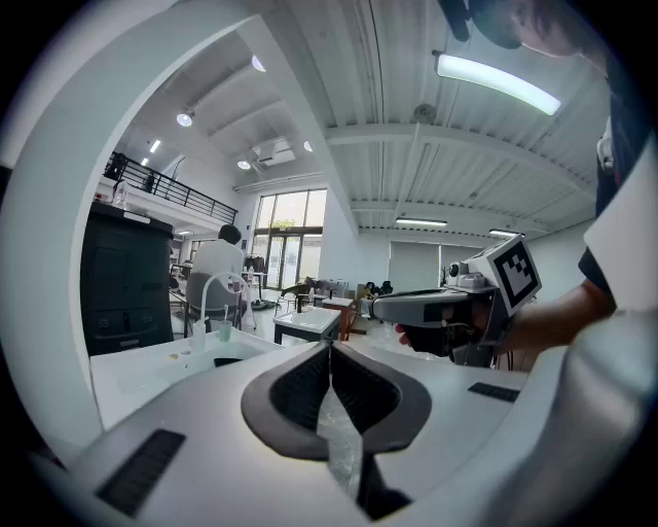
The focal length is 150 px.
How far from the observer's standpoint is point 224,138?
403.2 cm

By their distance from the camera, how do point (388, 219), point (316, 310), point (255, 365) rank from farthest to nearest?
point (388, 219), point (316, 310), point (255, 365)

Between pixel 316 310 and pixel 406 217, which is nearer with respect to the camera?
pixel 316 310

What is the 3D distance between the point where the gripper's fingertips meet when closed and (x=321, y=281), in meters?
4.870

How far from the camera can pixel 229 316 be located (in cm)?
118.1

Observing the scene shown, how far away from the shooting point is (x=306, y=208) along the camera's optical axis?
5.891 metres

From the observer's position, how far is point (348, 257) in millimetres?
5072

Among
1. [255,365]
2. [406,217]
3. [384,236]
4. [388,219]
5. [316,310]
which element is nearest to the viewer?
[255,365]

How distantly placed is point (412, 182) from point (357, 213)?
1849mm

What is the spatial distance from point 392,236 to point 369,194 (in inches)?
90.72

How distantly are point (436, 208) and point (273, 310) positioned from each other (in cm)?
431.0

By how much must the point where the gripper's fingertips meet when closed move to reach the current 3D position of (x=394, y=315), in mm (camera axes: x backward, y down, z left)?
(-48, 2, -66)

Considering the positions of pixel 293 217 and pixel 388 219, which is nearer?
pixel 388 219

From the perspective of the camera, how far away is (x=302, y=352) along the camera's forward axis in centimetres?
8.8

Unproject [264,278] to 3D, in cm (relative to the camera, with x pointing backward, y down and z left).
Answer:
(-610.5, 54.0, 254.5)

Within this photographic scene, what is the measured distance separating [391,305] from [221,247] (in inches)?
49.51

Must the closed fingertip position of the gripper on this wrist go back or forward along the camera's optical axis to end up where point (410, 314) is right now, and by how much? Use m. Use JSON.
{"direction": "forward", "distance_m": 0.038}

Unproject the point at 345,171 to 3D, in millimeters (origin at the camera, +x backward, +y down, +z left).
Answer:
(-2323, -1555, -319)

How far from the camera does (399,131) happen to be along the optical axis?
130.2cm

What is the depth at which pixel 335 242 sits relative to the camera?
5198 mm

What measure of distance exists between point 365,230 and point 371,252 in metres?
0.798

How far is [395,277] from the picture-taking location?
4.803 metres

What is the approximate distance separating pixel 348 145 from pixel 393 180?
1118 mm

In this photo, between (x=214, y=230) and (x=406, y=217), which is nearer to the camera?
(x=406, y=217)

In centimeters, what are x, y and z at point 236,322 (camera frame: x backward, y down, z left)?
(-125.9, 52.7, 82.2)

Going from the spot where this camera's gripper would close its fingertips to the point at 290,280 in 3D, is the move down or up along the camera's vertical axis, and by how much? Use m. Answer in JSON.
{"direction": "down", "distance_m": 0.532}

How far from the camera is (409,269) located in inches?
185.94
